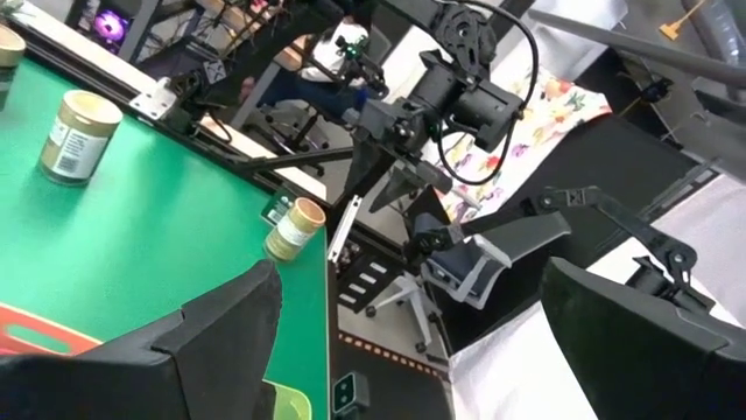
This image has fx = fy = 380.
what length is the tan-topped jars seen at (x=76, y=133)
Roughly 4.7 in at its longest.

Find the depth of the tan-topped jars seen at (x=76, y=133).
About 17.7 in from the camera.

